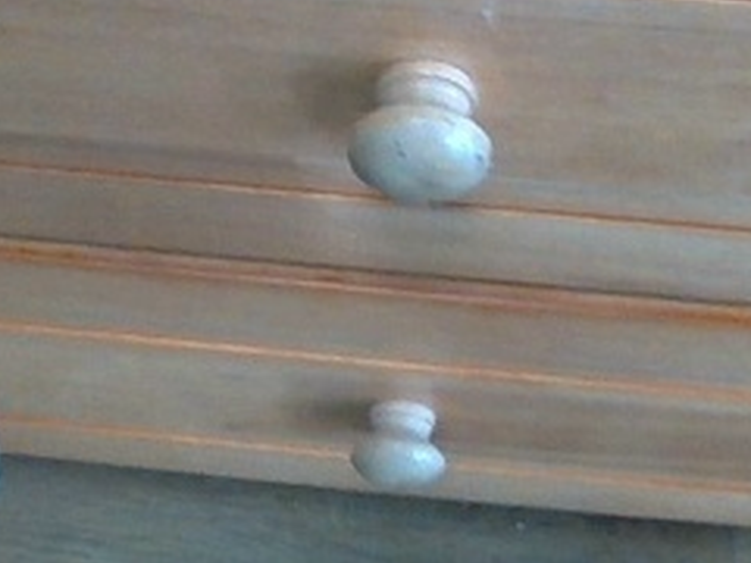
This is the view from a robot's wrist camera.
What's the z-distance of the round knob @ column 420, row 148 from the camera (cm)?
21.4 centimeters
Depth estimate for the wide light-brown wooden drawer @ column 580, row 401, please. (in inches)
13.2 inches
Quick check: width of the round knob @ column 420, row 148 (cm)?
2.2 centimeters
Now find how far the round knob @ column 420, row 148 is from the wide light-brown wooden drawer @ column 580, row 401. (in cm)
14.6 centimeters
